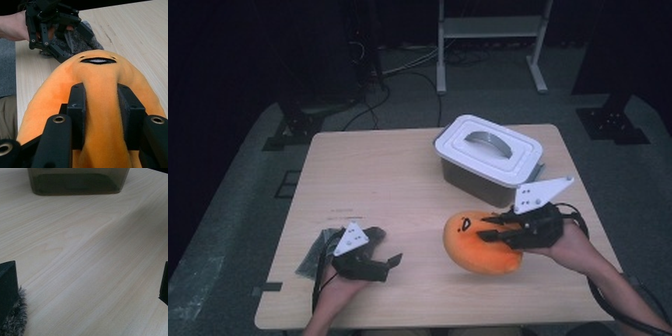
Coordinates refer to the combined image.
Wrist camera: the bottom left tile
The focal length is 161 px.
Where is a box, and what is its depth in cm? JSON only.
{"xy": [77, 180], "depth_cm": 31.1}
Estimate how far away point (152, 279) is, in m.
0.19
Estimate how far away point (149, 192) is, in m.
0.36
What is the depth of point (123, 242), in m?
0.23
